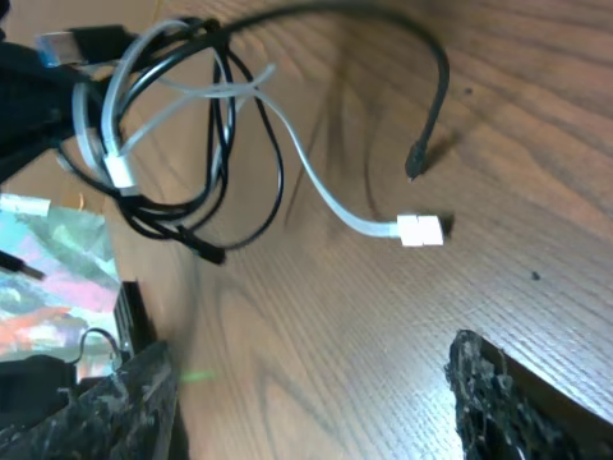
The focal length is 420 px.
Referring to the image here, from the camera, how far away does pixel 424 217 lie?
22.4cm

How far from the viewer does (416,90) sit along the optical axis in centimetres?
24.6

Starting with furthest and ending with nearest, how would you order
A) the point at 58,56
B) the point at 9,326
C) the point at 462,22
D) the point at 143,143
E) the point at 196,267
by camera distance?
the point at 9,326
the point at 143,143
the point at 196,267
the point at 462,22
the point at 58,56

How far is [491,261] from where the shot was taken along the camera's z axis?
19.6 cm

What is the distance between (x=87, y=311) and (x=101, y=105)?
3.472 feet

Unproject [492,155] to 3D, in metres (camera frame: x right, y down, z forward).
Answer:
(0.091, -0.037, 0.202)

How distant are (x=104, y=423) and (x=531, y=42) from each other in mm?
223

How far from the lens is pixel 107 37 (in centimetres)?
18.0

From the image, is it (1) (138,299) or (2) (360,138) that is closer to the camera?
(2) (360,138)

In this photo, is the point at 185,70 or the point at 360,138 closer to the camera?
the point at 360,138

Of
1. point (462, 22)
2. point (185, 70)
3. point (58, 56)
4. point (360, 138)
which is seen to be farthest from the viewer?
point (185, 70)

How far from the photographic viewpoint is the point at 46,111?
17.6 cm

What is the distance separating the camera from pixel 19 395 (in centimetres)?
40.9

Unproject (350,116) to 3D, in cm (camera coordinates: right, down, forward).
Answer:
(3.1, -7.9, 29.1)

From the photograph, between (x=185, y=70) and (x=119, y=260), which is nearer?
(x=185, y=70)

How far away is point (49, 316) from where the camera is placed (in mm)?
1034

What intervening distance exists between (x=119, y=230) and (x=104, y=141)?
666mm

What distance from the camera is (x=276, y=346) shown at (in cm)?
32.6

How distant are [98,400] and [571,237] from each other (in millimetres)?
178

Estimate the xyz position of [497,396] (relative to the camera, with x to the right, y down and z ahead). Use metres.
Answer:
(0.034, 0.030, 0.073)

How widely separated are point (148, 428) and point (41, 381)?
0.442 m

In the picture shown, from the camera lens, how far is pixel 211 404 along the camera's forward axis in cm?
40.1

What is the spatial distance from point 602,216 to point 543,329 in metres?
0.051
